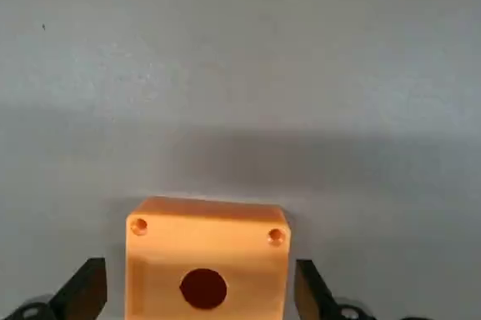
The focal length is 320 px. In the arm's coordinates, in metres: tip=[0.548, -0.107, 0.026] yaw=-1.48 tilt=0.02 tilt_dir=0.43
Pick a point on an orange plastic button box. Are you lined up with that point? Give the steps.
Orange plastic button box: pixel (206, 272)
Going straight down, the gripper lands at: (202, 264)
Gap right in the picture ≈ 0.002 m
Gap up in the picture ≈ -0.003 m
Picture right, in the arm's axes = (cos(yaw), sin(yaw)) = (cos(-1.48), sin(-1.48)) = (0.091, -0.996)
Picture up, in the arm's axes = (-sin(yaw), cos(yaw)) = (0.996, 0.091)
Move = gap right × picture right + gap up × picture up = 0.002 × (0.091, -0.996) + (-0.003) × (0.996, 0.091) = (-0.003, -0.002) m
Target = tip + move = (0.548, -0.107) + (-0.003, -0.002) = (0.545, -0.109) m
Distance to move = √((-0.003)² + (-0.002)²) = 0.004 m
Lined up (within 0.02 m)? 0.004 < 0.02, so yes
